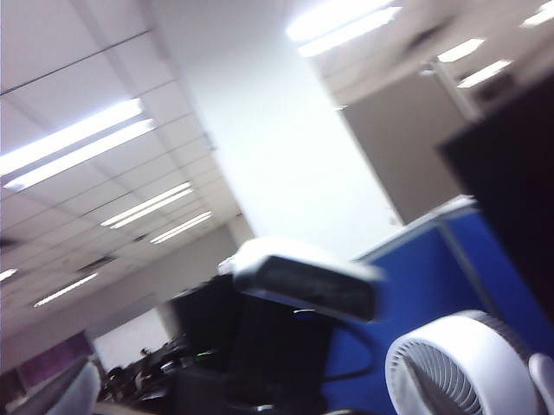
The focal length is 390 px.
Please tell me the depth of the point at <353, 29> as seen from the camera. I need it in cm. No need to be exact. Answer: 294cm from the camera.
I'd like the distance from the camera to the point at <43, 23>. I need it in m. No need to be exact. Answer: Roughly 1.96m.
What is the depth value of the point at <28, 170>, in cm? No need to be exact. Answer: Estimated at 282cm.
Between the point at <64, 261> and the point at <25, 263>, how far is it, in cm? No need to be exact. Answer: Straight line: 45cm.
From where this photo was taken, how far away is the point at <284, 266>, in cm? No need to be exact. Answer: 19cm from the camera.
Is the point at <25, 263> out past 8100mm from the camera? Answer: no
